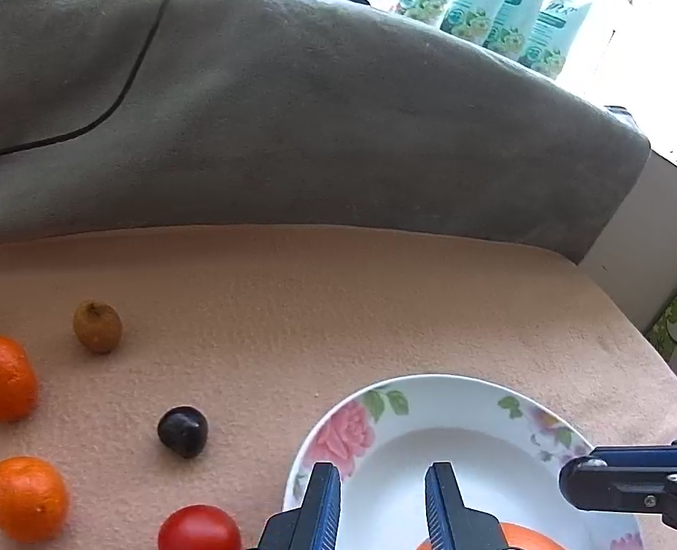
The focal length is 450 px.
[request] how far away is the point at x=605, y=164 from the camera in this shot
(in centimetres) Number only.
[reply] 40.8
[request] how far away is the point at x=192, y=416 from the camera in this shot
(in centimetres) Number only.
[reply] 19.0
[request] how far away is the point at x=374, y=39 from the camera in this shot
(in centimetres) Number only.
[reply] 27.6
